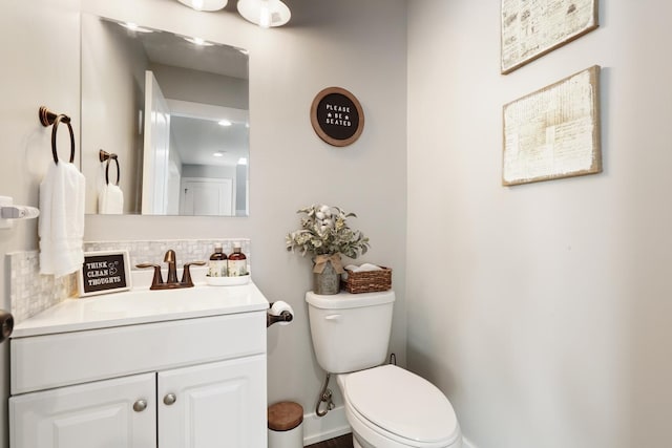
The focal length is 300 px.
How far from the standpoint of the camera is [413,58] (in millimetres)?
1780

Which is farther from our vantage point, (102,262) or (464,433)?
(464,433)

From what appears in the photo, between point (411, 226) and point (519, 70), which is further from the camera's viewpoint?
point (411, 226)

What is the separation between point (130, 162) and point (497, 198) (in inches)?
61.6

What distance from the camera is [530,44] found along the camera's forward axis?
1110 mm

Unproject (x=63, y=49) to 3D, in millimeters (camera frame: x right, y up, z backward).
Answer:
(-963, 616, -1072)

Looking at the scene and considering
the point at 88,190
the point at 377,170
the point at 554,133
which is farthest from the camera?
the point at 377,170

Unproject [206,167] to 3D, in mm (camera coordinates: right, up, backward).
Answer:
(-616, 269, -1439)

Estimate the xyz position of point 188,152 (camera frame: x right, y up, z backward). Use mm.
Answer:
(-685, 332, -1408)

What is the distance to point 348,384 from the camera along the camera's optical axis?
4.13 ft

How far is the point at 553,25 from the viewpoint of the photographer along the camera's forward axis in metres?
1.03

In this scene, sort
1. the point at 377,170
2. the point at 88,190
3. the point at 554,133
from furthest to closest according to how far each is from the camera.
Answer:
the point at 377,170 > the point at 88,190 > the point at 554,133

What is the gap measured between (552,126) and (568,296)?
22.6 inches

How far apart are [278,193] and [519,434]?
1.43 metres

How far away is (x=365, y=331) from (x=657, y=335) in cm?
99

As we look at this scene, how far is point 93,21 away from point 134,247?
0.94 metres

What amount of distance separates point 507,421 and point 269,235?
4.22ft

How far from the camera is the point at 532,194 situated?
3.67 ft

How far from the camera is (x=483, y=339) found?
1315mm

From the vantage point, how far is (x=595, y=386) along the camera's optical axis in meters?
0.93

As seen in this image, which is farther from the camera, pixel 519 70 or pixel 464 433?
pixel 464 433

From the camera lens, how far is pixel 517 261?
118 centimetres

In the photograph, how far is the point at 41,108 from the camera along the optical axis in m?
0.92
